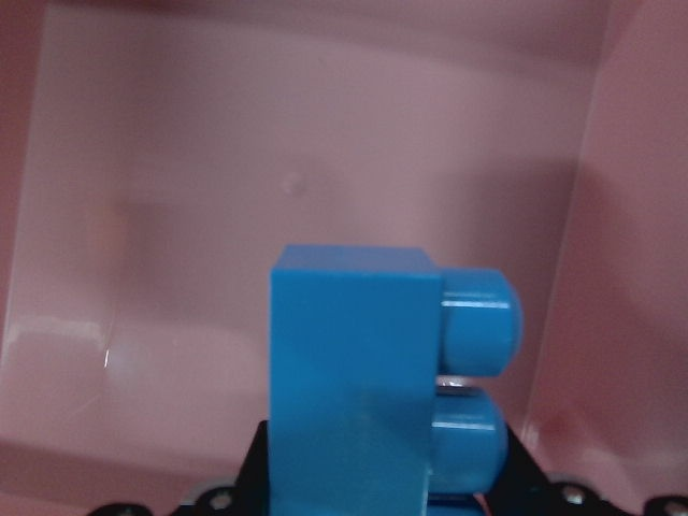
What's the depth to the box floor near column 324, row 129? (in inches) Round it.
7
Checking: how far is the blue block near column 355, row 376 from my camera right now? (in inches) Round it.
4
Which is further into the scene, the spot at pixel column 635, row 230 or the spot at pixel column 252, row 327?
spot at pixel column 252, row 327
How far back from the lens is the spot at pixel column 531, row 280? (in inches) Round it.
7
